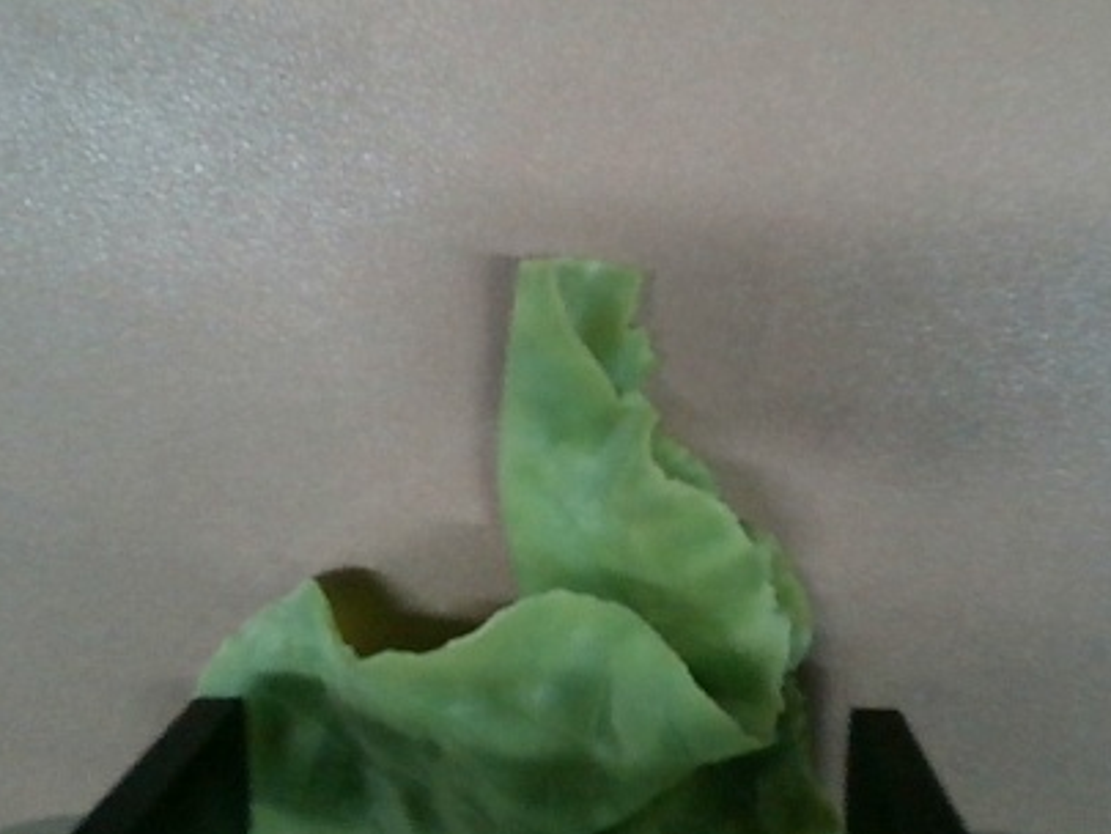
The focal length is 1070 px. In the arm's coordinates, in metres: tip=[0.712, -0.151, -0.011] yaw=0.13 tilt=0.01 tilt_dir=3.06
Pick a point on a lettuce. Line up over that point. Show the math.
Lettuce: at (555, 807)
Spot straight below the gripper: (548, 762)
Offset right in the image ≈ 0.004 m
Offset up in the image ≈ 0.006 m (measured parallel to the ground, though from here the point appears below the landing spot)
Image right, in the arm's axes = (cos(yaw), sin(yaw)) = (cos(0.13), sin(0.13)) = (0.992, 0.130)
Image up, in the arm's axes = (-sin(yaw), cos(yaw)) = (-0.130, 0.992)
Move = offset right * image right + offset up * image up = 0.004 * (0.992, 0.130) + 0.006 * (-0.130, 0.992) = (0.003, 0.006) m
Goal = tip + move = (0.712, -0.151) + (0.003, 0.006) = (0.715, -0.145) m
Distance to move = sqrt(0.003^2 + 0.006^2) = 0.007 m
Already lined up (within 0.02 m)? 0.007 < 0.02, so yes
